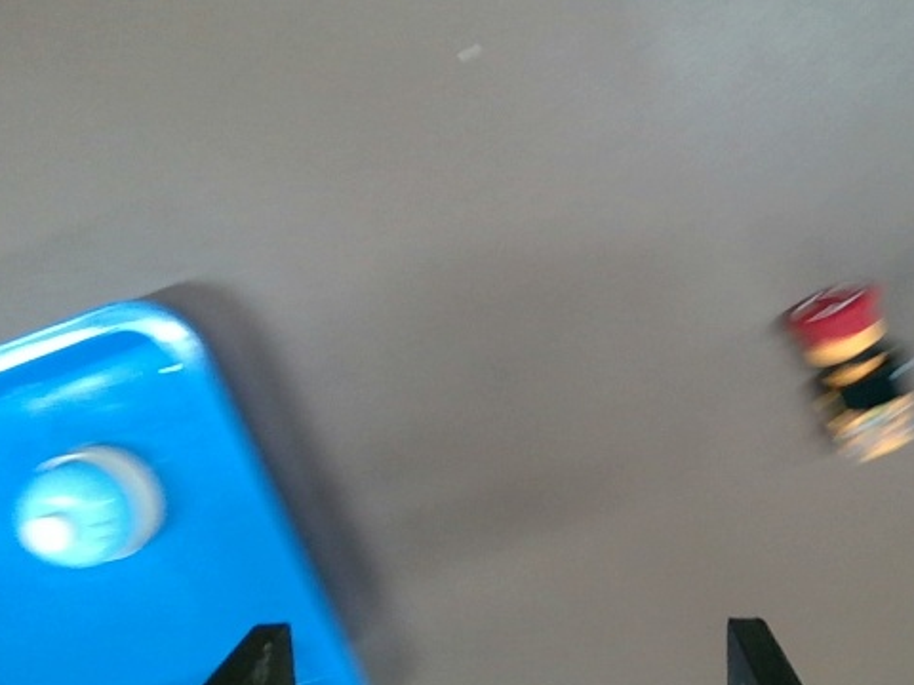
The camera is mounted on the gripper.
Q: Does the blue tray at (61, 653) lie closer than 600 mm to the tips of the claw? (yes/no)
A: yes
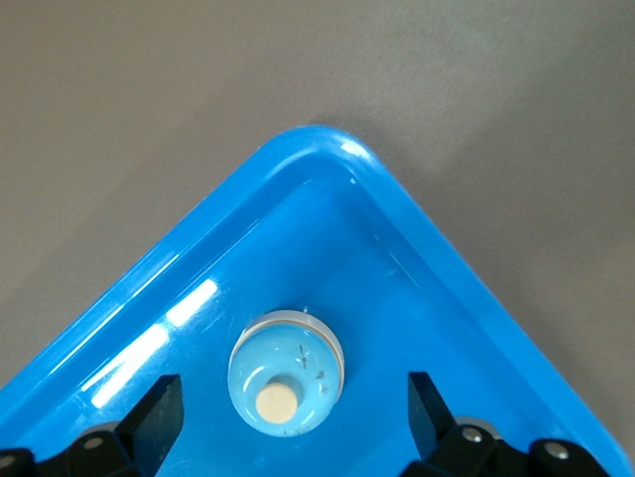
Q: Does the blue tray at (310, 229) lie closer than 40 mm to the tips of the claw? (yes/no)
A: no
